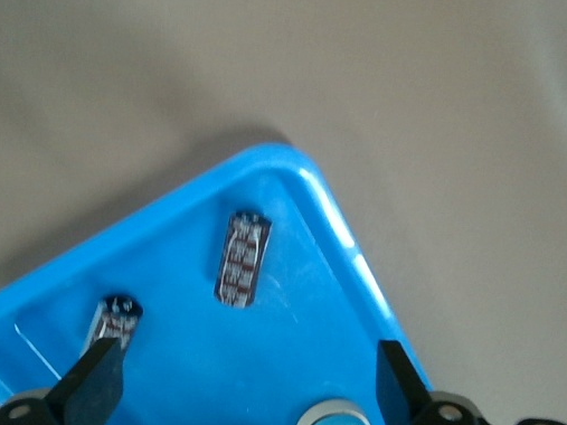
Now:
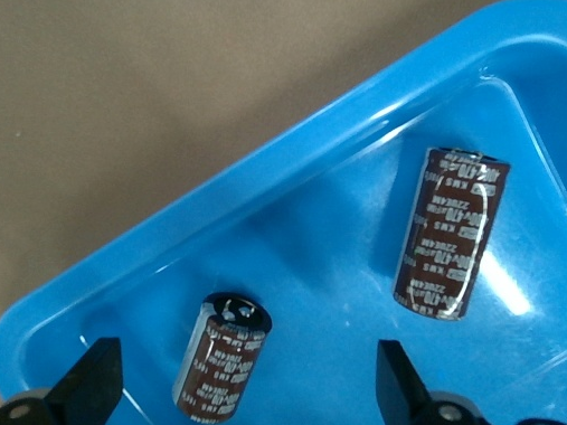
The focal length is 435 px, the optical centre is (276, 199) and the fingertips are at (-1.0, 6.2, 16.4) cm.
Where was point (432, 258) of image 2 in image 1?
[230, 273]
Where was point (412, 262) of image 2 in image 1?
[221, 275]
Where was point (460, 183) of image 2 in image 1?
[242, 235]
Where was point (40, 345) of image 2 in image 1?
out of view
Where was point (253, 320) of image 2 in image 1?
[130, 309]
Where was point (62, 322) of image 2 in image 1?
[3, 317]
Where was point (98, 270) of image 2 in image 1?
[28, 285]
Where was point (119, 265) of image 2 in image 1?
[41, 282]
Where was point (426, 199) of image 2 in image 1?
[227, 242]
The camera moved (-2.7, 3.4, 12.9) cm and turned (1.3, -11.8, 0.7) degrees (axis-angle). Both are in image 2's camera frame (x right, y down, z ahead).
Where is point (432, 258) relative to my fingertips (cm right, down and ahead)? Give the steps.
Match in image 1: (230, 273)
Lens distortion: small
Without the rotation = (230, 273) rotated by (-1.3, 11.8, -0.7) degrees = (321, 283)
Shift in x = 321 - 432 = -111 px
Pixels from centre = 321 - 276 = 45 px
Depth = (focal length * move right - pixels from centre * move ahead) / shift = (435 * (-2.7) - 45 * 12.9) / (-111) = (-1174.5 - 580.5) / (-111) = -1755 / (-111) = 15.8 cm
Right of the camera = (x - centre x) * depth / focal length = (432 - 276) * 15.8 / 435 = 5.7 cm
Down from the camera = (y - centre y) * depth / focal length = (258 - 199) * 15.8 / 435 = 2.1 cm
Offset = (right, down, depth) - fingertips = (5.7, 2.1, 15.8) - (-1.0, 6.2, 16.4) = (6.7, -4.1, -0.6) cm
Between the fingers? no
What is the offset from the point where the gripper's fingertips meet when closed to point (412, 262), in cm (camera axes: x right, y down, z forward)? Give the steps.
Match in image 1: (221, 275)
Lens distortion: small
Without the rotation = (221, 275) rotated by (-1.3, 11.8, -0.7) degrees = (312, 285)
Shift in x = 312 - 412 = -100 px
Pixels from centre = 312 - 276 = 36 px
Depth = (focal length * move right - pixels from centre * move ahead) / shift = (435 * (-2.7) - 36 * 12.9) / (-100) = (-1174.5 - 464.4) / (-100) = -1638.9 / (-100) = 16.4 cm
Right of the camera = (x - centre x) * depth / focal length = (412 - 276) * 16.4 / 435 = 5.1 cm
Down from the camera = (y - centre y) * depth / focal length = (262 - 199) * 16.4 / 435 = 2.4 cm
Offset = (right, down, depth) - fingertips = (5.1, 2.4, 16.4) - (-1.0, 6.2, 16.4) = (6.1, -3.8, 0.0) cm
Between the fingers? no
